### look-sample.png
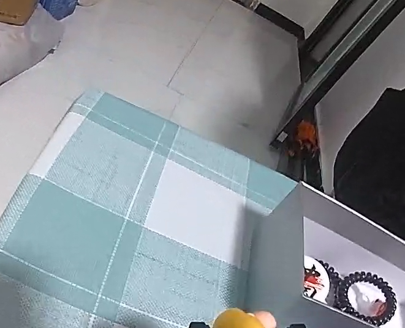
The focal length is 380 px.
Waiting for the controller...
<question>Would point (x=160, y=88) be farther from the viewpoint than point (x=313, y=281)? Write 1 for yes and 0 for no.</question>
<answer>1</answer>
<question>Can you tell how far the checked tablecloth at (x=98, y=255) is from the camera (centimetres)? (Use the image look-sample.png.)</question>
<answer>21.4</answer>
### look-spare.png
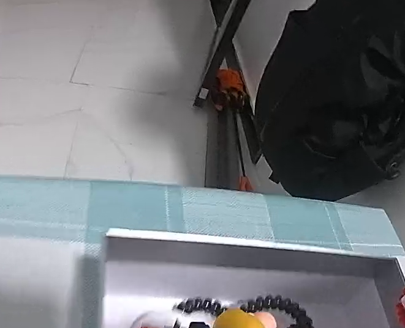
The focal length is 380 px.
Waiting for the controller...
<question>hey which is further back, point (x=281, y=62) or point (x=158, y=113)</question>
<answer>point (x=158, y=113)</answer>
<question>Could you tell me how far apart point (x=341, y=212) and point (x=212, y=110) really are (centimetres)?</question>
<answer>84.8</answer>
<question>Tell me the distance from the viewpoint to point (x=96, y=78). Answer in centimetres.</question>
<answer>113.7</answer>
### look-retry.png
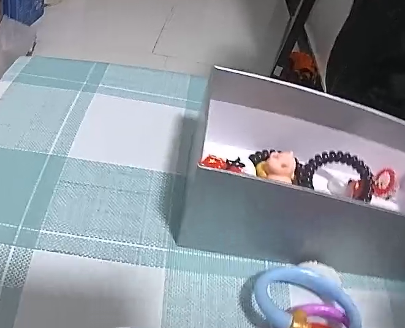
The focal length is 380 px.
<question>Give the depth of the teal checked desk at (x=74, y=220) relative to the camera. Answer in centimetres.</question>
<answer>20.8</answer>
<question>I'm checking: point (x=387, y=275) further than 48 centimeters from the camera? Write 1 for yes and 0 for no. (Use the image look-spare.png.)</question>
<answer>0</answer>
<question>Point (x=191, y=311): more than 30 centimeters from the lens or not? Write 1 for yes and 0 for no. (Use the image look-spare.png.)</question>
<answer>0</answer>
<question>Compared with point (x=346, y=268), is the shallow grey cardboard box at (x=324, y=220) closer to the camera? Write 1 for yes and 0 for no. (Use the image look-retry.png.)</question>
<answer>1</answer>
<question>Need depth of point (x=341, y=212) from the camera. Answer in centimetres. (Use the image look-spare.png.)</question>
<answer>33.3</answer>
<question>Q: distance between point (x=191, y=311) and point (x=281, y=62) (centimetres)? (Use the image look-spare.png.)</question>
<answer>46.8</answer>
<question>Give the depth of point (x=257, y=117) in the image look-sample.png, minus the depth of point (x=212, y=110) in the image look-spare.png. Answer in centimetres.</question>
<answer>21.0</answer>
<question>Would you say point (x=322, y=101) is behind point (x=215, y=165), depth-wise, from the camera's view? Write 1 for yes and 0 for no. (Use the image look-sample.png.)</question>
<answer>1</answer>
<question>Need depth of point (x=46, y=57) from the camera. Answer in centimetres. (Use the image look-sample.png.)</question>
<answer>105.8</answer>
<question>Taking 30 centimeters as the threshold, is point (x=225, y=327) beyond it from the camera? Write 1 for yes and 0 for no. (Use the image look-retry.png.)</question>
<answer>0</answer>
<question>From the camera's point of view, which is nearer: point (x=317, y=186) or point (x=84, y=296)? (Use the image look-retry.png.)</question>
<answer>point (x=84, y=296)</answer>
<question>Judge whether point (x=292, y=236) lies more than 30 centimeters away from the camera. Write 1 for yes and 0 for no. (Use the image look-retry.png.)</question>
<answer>0</answer>
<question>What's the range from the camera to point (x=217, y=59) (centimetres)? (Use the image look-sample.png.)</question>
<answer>155.3</answer>
